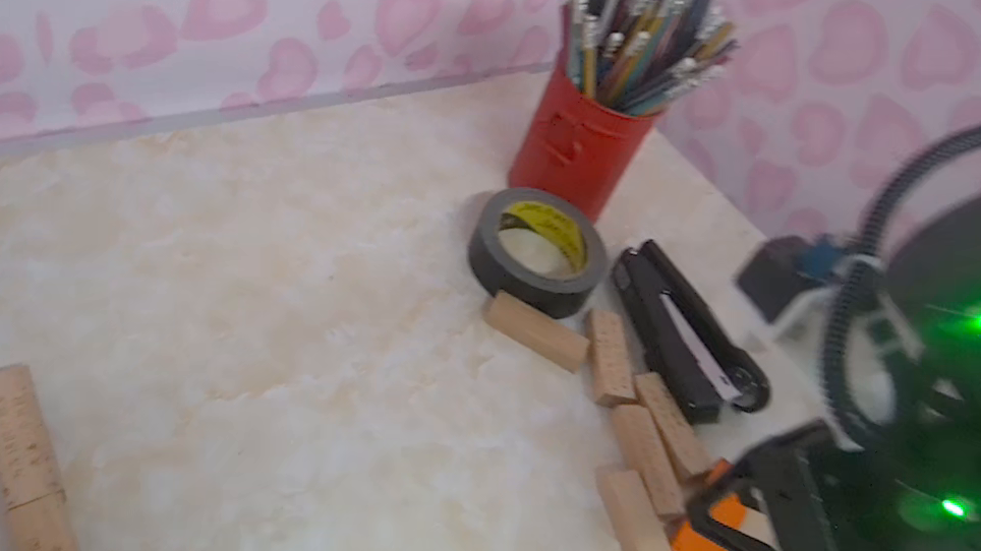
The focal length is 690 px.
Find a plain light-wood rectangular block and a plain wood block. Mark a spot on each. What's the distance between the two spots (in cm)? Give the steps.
Plain light-wood rectangular block: at (612, 388), depth ≈ 47.5 cm
Plain wood block: at (516, 320), depth ≈ 49.0 cm
Difference in the image plane ≈ 7.8 cm
Depth difference = 49.0 − 47.5 = 1.5 cm
Total distance = √(difference in the image plane² + depth difference²) = √(7.8² + 1.5²) = 7.9 cm
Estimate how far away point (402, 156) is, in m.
0.59
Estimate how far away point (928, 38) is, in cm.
58.6
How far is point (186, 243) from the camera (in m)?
0.47
